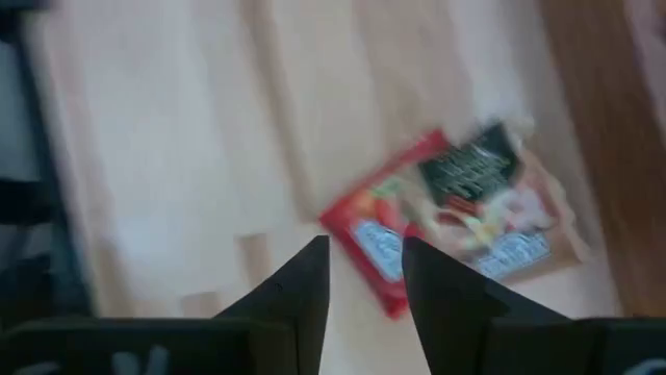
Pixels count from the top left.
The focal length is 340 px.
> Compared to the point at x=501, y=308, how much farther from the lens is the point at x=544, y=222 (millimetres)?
96 mm.
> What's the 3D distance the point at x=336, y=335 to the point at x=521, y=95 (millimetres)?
148 mm.
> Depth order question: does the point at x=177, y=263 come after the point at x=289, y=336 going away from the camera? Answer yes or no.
Yes.
